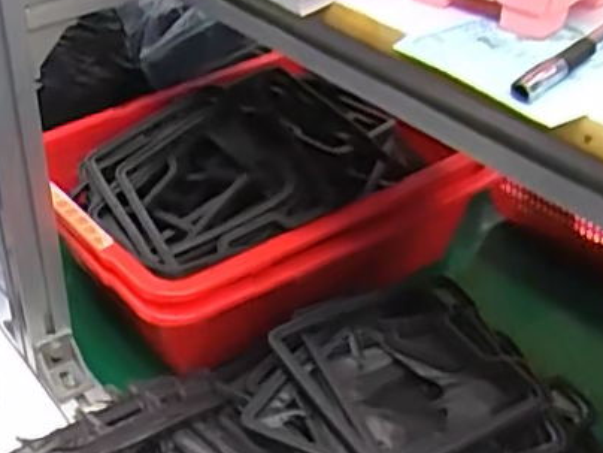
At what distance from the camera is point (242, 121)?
77.2cm

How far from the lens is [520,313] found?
101.5 centimetres

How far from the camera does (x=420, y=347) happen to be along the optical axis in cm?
71.8

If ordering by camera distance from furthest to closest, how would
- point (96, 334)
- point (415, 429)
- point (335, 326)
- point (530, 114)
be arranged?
point (96, 334) > point (335, 326) > point (415, 429) > point (530, 114)

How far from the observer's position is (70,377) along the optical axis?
2.439ft

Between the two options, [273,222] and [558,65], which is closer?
[558,65]

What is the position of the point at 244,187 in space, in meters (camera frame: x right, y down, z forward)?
(-0.049, -0.033, 0.740)

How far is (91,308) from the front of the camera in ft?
2.998

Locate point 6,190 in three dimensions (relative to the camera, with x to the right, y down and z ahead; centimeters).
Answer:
(-31.8, -3.8, 91.5)

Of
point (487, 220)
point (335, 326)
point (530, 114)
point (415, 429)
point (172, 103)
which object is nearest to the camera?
point (530, 114)

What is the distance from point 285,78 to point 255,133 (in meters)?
0.155

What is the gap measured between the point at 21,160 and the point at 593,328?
63.5 centimetres

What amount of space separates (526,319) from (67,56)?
636 mm

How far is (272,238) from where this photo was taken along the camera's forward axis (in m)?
0.700

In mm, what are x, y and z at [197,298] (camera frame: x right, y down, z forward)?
(-79, 55, 663)

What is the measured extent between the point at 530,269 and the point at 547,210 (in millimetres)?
80

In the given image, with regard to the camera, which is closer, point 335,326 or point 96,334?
point 335,326

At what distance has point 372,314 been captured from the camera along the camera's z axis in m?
0.730

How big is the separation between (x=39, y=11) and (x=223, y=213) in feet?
0.793

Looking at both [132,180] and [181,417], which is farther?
[132,180]

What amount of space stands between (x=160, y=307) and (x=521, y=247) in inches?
18.67

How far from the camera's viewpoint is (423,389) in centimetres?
70.1

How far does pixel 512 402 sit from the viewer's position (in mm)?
650
